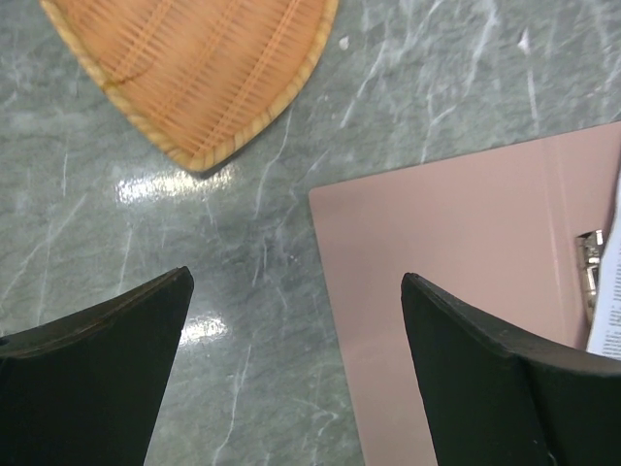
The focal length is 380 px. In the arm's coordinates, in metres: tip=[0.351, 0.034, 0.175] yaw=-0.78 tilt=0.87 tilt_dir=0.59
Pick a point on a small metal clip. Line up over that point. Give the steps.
Small metal clip: pixel (589, 242)
Going straight down, the gripper lands at: (257, 250)
Gap right in the image ≈ 0.337 m
Gap up in the image ≈ 0.006 m
Image right, in the arm's axes = (cos(yaw), sin(yaw)) = (cos(-0.78), sin(-0.78)) = (0.711, -0.703)
Image up, in the arm's axes = (-sin(yaw), cos(yaw)) = (0.703, 0.711)
Move = gap right × image right + gap up × image up = 0.337 × (0.711, -0.703) + 0.006 × (0.703, 0.711) = (0.244, -0.233) m
New position = tip + move = (0.351, 0.034) + (0.244, -0.233) = (0.595, -0.199) m
Distance to move = √(0.244² + (-0.233)²) = 0.337 m
Lined up to begin with (within 0.02 m)? 0.337 ≥ 0.02, so no
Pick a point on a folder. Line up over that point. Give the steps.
Folder: pixel (486, 223)
Going straight down, the gripper lands at: (257, 250)
Gap right in the image ≈ 0.214 m
Gap up in the image ≈ 0.024 m
Image right, in the arm's axes = (cos(yaw), sin(yaw)) = (cos(-0.78), sin(-0.78)) = (0.711, -0.703)
Image up, in the arm's axes = (-sin(yaw), cos(yaw)) = (0.703, 0.711)
Move = gap right × image right + gap up × image up = 0.214 × (0.711, -0.703) + 0.024 × (0.703, 0.711) = (0.169, -0.133) m
New position = tip + move = (0.351, 0.034) + (0.169, -0.133) = (0.520, -0.099) m
Distance to move = √(0.169² + (-0.133)²) = 0.215 m
Lined up to begin with (within 0.02 m)? 0.215 ≥ 0.02, so no
